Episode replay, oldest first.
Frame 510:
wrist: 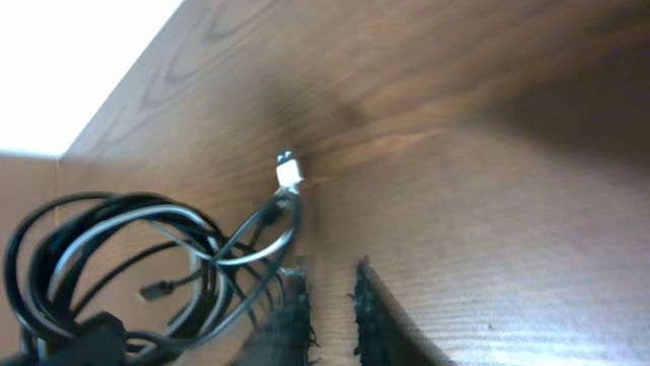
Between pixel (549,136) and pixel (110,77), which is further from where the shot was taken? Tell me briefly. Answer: Pixel (110,77).
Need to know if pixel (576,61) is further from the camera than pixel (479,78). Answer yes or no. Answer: No.
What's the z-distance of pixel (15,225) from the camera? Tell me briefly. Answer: Depth: 0.76 meters.
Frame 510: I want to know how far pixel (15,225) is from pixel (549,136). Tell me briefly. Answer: 1.03 meters or so.
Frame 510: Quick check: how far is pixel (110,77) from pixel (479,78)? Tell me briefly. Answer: Best guess: 0.66 meters.
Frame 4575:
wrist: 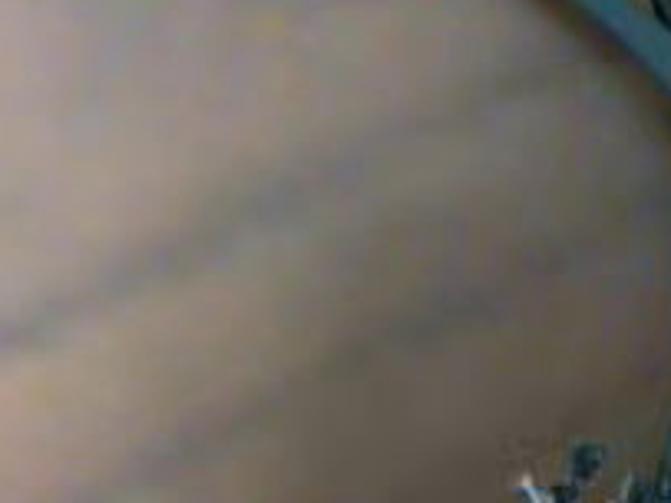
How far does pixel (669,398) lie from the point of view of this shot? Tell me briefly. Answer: Somewhere near 0.10 meters.
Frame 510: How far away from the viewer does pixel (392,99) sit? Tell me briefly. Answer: Pixel (392,99) sits about 0.25 meters away.
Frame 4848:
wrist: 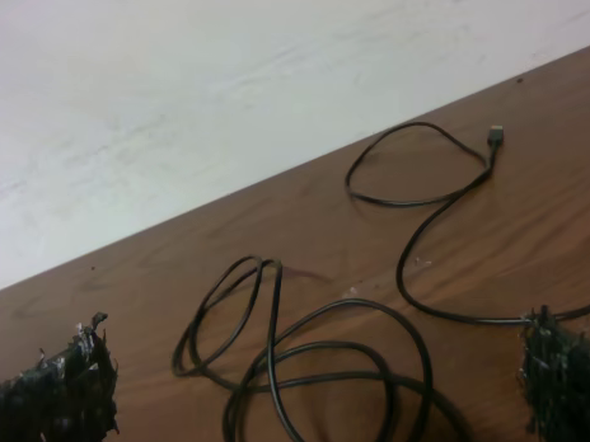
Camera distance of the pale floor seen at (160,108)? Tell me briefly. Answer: Somewhere near 0.57 meters.
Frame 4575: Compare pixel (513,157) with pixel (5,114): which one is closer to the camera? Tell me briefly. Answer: Closer: pixel (513,157)
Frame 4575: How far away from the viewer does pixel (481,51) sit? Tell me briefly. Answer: About 0.12 meters from the camera.
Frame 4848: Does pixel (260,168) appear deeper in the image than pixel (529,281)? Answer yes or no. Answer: Yes.
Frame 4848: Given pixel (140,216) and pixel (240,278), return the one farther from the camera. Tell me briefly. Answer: Pixel (140,216) is further.
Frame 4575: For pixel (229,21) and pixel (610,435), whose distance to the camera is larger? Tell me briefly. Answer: My answer is pixel (229,21).
